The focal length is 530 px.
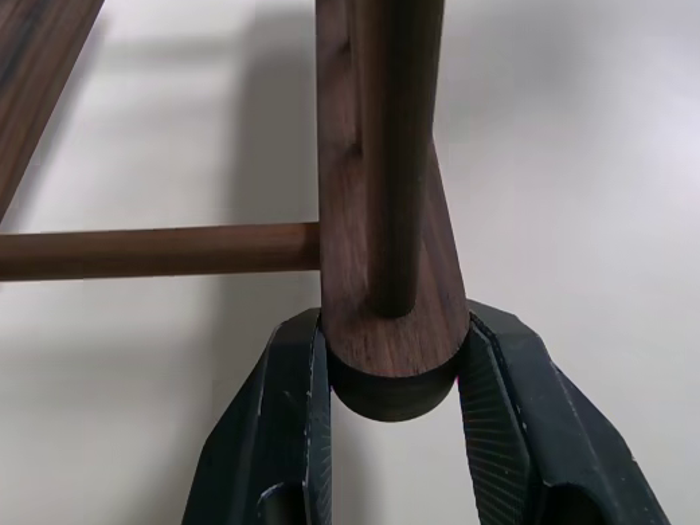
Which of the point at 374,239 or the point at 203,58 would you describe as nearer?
the point at 374,239

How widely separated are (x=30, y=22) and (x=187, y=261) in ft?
0.344

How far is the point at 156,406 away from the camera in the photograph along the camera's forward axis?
0.136 m

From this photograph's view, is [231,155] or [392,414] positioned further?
[231,155]

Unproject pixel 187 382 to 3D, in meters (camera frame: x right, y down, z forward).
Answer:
(-0.043, 0.032, 0.140)

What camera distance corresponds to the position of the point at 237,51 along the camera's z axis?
0.238 m

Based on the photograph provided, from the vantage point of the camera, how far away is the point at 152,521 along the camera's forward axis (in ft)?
0.392

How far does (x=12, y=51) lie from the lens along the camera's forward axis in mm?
144

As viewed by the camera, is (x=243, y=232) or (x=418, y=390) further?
(x=243, y=232)

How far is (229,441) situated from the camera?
6.6 cm

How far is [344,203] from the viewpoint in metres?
0.102

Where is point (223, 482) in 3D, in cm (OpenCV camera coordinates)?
(-1.5, 2.6, 6.2)

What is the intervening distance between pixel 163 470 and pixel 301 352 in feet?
0.231

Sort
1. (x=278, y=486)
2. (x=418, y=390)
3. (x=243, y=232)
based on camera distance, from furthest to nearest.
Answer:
1. (x=243, y=232)
2. (x=418, y=390)
3. (x=278, y=486)

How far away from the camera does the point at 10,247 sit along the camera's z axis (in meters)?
0.106

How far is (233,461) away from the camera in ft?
0.209

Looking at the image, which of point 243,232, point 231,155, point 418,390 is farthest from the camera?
point 231,155

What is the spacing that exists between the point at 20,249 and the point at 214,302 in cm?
5.8

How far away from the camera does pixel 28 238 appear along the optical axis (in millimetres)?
107

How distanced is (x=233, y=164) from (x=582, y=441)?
0.157 m

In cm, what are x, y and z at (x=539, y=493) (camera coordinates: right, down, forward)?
(2.1, 2.6, 6.0)

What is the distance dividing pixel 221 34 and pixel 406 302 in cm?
21.0

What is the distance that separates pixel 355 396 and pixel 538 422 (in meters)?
0.031
